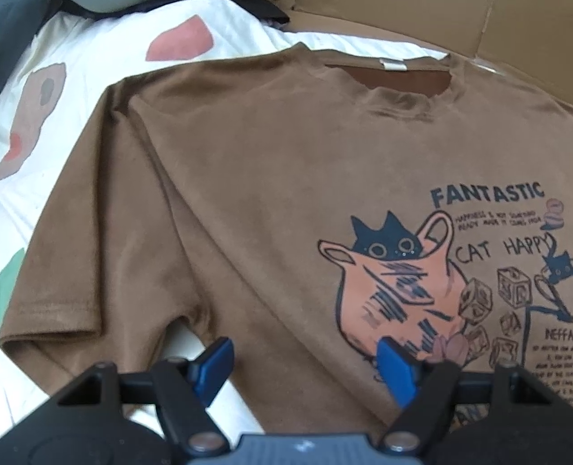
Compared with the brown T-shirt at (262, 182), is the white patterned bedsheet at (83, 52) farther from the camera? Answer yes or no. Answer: Yes.
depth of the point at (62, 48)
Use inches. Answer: 10.8
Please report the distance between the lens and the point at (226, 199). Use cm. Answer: 20.7
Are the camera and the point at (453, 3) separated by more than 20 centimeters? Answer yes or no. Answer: Yes.
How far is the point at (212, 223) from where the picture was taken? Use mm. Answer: 197
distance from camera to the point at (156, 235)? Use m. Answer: 0.193
